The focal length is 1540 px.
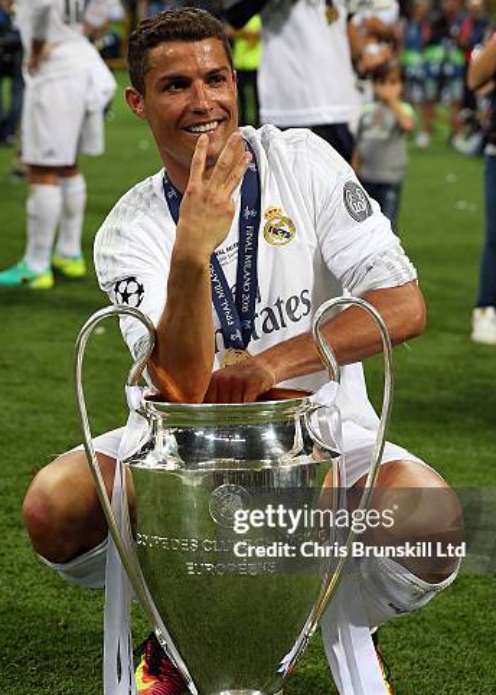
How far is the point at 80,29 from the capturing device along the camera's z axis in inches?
315

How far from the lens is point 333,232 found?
2.98 m

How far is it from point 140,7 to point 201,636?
26515 mm

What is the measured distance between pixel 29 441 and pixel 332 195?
7.77 feet

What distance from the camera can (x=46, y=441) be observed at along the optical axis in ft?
16.8

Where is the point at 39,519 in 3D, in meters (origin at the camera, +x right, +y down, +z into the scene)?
(-0.38, 0.31, 2.81)

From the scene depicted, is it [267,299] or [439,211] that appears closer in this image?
[267,299]

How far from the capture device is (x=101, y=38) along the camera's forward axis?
8566 millimetres

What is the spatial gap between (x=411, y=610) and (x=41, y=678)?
822 millimetres

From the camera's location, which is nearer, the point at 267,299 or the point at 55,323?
the point at 267,299

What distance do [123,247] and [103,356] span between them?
3.59 m

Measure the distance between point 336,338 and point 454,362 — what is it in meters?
3.92

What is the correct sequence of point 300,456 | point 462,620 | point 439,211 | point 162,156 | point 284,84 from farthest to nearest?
point 439,211
point 284,84
point 462,620
point 162,156
point 300,456

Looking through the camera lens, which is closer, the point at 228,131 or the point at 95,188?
the point at 228,131

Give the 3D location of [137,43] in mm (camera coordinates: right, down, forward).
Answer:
(-210, -578, 2952)

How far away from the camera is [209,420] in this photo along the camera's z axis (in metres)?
2.52

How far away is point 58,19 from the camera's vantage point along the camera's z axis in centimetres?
783

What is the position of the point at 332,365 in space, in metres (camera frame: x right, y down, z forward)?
(0.14, 0.03, 2.63)

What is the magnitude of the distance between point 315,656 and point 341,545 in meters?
0.78

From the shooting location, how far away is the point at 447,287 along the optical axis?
850 centimetres

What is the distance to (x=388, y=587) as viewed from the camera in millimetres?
2789

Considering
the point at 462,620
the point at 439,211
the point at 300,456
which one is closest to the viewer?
the point at 300,456

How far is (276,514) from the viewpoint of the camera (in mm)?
2529
